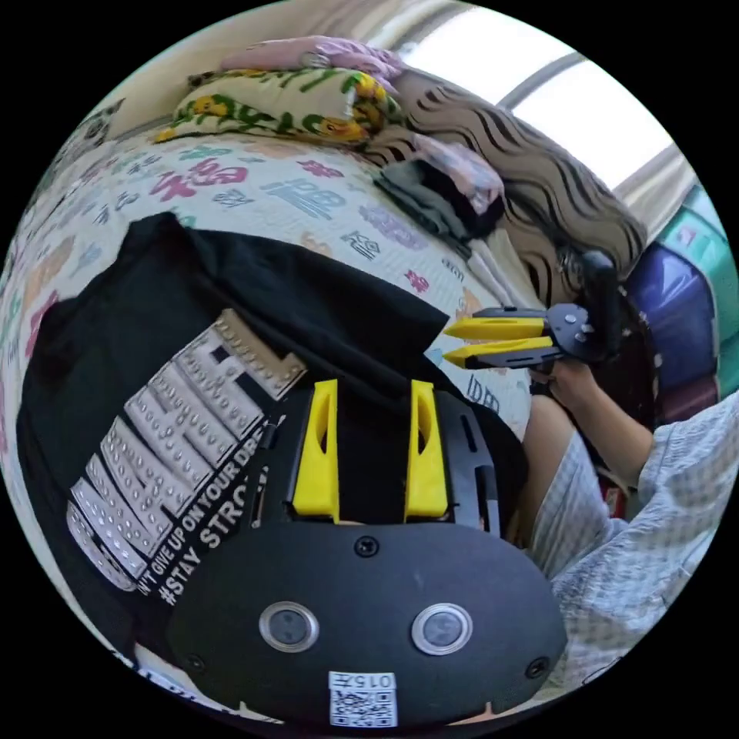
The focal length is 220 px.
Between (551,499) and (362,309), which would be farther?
(551,499)

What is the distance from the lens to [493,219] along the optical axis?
0.523 m

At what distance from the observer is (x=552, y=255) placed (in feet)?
1.947

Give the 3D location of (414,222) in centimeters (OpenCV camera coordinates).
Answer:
(10.9, -42.2, 49.3)

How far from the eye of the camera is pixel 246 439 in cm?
17.1

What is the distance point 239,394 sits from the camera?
0.183 meters

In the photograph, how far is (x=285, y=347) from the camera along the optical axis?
0.685 feet

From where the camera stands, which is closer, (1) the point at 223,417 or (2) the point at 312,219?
(1) the point at 223,417

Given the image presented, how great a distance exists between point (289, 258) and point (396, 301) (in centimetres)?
14.6

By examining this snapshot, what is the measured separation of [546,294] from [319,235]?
872 mm

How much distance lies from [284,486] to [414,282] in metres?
0.383

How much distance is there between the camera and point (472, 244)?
52.8 centimetres

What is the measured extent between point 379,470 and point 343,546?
0.559ft

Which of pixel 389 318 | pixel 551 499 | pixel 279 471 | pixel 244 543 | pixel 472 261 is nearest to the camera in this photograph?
pixel 244 543

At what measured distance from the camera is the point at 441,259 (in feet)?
1.513

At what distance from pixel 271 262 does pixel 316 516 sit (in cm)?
27.5

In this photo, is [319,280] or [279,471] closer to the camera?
[279,471]

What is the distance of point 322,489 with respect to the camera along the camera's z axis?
0.066 metres

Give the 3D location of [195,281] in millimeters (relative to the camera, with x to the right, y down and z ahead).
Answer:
(-211, -113, 186)

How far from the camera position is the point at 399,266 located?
367 mm

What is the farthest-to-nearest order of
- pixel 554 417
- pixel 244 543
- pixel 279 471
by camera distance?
pixel 554 417 → pixel 279 471 → pixel 244 543

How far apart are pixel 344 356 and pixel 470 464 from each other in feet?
0.545

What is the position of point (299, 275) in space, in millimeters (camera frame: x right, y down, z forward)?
(-90, -121, 233)
